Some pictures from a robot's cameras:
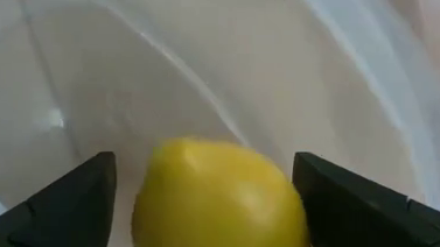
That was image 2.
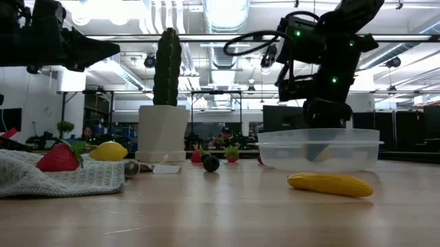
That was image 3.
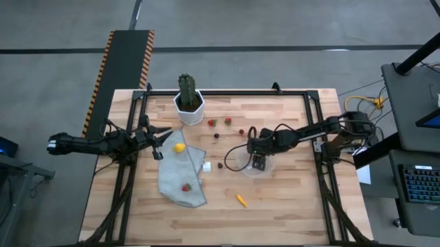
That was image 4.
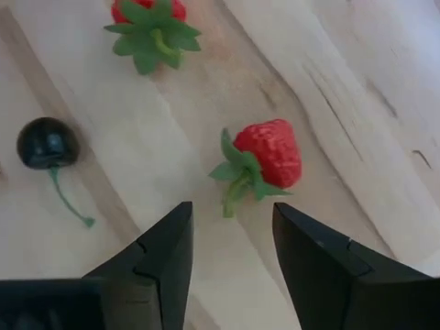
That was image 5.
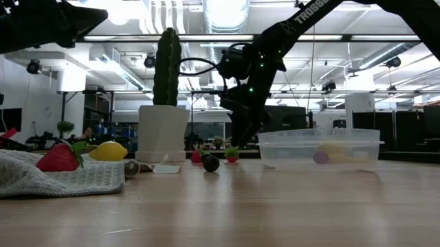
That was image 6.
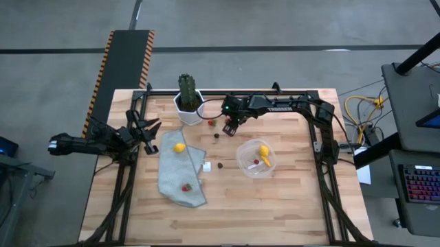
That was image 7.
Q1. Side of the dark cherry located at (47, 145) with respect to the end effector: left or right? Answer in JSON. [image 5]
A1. {"estimate": "left"}

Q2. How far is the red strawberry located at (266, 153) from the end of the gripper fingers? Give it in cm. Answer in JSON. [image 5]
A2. {"estimate_cm": 2.8}

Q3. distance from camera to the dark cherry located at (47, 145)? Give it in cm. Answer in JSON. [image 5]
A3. {"estimate_cm": 13.3}

